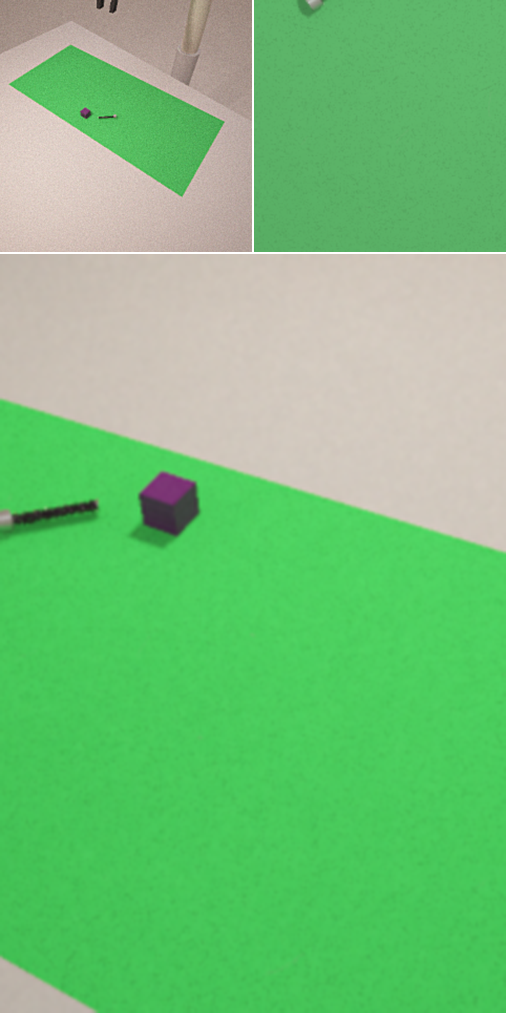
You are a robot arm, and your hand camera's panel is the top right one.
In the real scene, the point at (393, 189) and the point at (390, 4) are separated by 111 mm, point to point.
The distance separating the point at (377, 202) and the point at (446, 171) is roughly 47 mm.
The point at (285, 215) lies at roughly 426 mm from the camera.
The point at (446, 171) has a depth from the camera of 422 mm.
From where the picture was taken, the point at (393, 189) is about 424 mm away.
